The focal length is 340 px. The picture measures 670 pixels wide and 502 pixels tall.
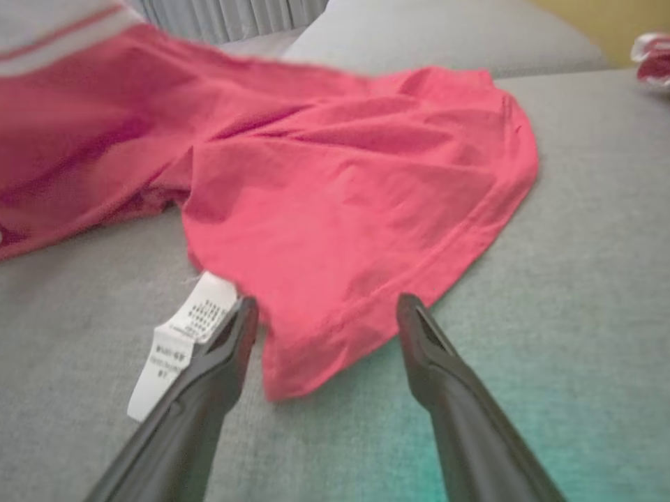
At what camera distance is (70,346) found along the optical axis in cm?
14.8

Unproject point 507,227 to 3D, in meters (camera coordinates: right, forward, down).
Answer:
(0.077, 0.157, -0.010)

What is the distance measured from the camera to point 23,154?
185 millimetres

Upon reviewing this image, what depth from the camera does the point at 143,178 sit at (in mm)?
196

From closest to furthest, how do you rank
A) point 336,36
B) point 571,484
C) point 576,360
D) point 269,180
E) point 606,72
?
point 571,484
point 576,360
point 269,180
point 606,72
point 336,36

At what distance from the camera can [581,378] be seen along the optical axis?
4.19 inches

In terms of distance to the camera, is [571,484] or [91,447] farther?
[91,447]

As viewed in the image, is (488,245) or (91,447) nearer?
(91,447)

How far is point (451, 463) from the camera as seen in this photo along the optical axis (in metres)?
0.063

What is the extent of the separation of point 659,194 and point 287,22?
3.682m

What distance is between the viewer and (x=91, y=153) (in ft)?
0.677

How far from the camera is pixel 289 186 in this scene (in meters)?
0.184

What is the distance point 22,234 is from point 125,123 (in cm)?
9.3

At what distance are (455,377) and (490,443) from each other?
0.016 metres

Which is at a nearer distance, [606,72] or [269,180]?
[269,180]

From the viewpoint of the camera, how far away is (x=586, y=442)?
0.094 meters

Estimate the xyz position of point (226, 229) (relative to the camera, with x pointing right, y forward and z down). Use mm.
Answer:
(-55, 173, -11)

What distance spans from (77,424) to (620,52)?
71.7 centimetres

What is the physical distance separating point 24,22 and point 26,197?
0.097 m

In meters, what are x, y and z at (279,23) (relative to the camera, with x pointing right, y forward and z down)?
(-0.501, 3.202, -2.045)

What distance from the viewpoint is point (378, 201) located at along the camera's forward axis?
0.161 meters

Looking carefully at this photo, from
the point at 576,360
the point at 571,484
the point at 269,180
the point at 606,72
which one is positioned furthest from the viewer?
the point at 606,72

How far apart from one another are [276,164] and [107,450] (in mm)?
148
